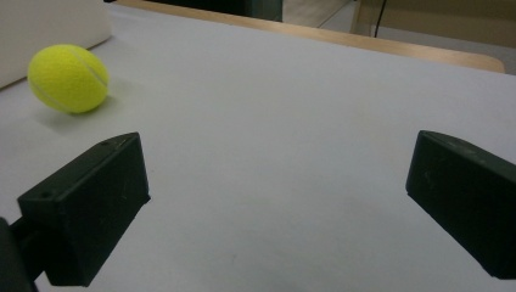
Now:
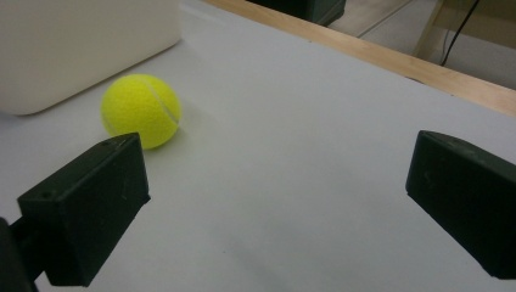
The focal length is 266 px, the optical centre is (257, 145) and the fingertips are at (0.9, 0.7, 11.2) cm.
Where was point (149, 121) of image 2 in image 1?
[75, 79]
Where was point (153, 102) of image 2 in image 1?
[77, 63]
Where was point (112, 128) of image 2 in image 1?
[40, 90]
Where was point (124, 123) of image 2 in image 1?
[51, 82]
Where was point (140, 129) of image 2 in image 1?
[68, 86]
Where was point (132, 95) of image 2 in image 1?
[55, 57]
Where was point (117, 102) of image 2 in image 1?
[42, 64]
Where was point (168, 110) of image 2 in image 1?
[93, 70]
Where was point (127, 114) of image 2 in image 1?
[52, 74]
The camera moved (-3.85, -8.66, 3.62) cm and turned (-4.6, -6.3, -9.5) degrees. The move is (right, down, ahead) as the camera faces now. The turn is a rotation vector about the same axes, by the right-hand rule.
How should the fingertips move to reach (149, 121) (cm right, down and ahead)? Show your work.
Same point in image 1: (75, 79)
Lens distortion: small
With the camera's turn undone = (75, 79) rotated by (4.6, 6.3, 9.5) degrees = (125, 35)
Parallax in y = 35 - 121 = -86 px
Pixels from centre = 35 - 145 = -110 px
Depth = (focal length · move down - pixels from centre · move ahead) / parallax = (266 · (-8.66) - (-110) · 3.62) / (-86) = (-2303.56 - (-398.2)) / (-86) = -1905.36 / (-86) = 22.2 cm
Right of the camera = (x - centre x) · depth / focal length = (149 - 257) · 22.2 / 266 = -9.0 cm
Down from the camera = (y - centre y) · depth / focal length = (121 - 145) · 22.2 / 266 = -2.0 cm
From the fingertips = (right, down, depth) - fingertips = (-9.0, -2.0, 22.2) - (0.9, 0.7, 11.2) = (-9.9, -2.7, 11.0) cm
Would the fingertips close on that exact spot? no
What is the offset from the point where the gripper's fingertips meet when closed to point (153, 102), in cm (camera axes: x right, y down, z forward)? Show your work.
Same point in image 1: (77, 63)
Lens distortion: small
With the camera's turn undone = (77, 63) rotated by (4.6, 6.3, 9.5) degrees = (129, 19)
Parallax in y = 19 - 102 = -83 px
Pixels from centre = 19 - 145 = -126 px
Depth = (focal length · move down - pixels from centre · move ahead) / parallax = (266 · (-8.66) - (-126) · 3.62) / (-83) = (-2303.56 - (-456.12)) / (-83) = -1847.44 / (-83) = 22.3 cm
Right of the camera = (x - centre x) · depth / focal length = (153 - 257) · 22.3 / 266 = -8.7 cm
Down from the camera = (y - centre y) · depth / focal length = (102 - 145) · 22.3 / 266 = -3.6 cm
From the fingertips = (right, down, depth) - fingertips = (-8.7, -3.6, 22.3) - (0.9, 0.7, 11.2) = (-9.6, -4.3, 11.1) cm
Would the fingertips close on that exact spot? no
